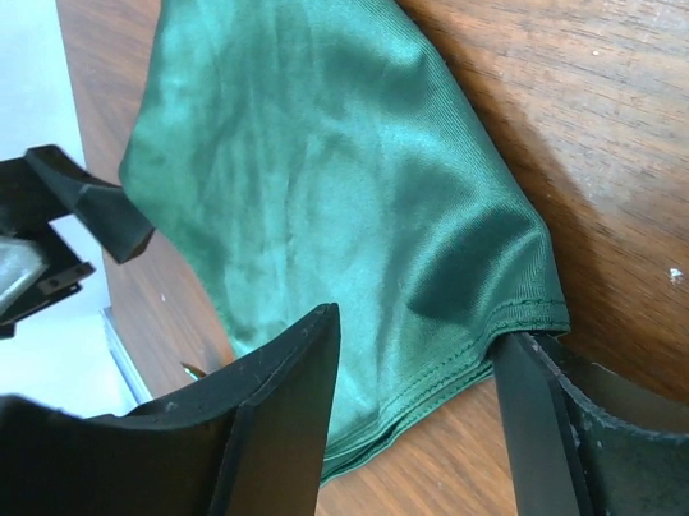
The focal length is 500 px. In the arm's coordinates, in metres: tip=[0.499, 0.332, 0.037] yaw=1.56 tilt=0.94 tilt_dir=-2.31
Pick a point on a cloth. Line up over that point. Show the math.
Cloth: at (311, 155)
Spot straight below the gripper: (444, 300)
Gap right in the image: about -0.077 m
Gap up in the image: about 0.039 m
Image right, in the arm's axes = (cos(yaw), sin(yaw)) = (cos(1.56), sin(1.56)) = (0.011, 1.000)
Image up, in the arm's axes = (-sin(yaw), cos(yaw)) = (-1.000, 0.011)
Move = gap right * image right + gap up * image up = -0.077 * (0.011, 1.000) + 0.039 * (-1.000, 0.011) = (-0.040, -0.077) m
Target = tip + move = (0.499, 0.332) + (-0.040, -0.077) = (0.459, 0.255) m
Distance to move = sqrt((-0.040)^2 + (-0.077)^2) = 0.087 m
Lined up already (within 0.02 m)? 0.087 >= 0.02, so no
